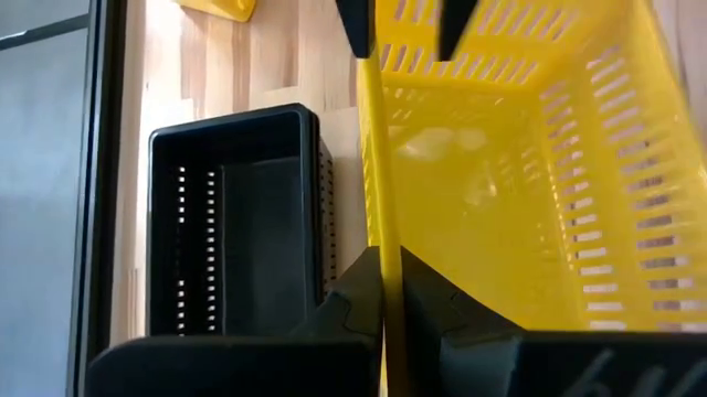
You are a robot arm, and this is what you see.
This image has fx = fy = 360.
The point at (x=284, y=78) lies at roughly 11.0 inches from the camera.
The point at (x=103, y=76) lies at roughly 13.1 inches from the camera.
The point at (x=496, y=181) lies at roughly 8.6 inches from the camera.
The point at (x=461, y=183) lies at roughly 8.5 inches from the camera.
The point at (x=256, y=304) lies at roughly 10.3 inches from the camera.
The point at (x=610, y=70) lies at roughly 7.0 inches from the camera.
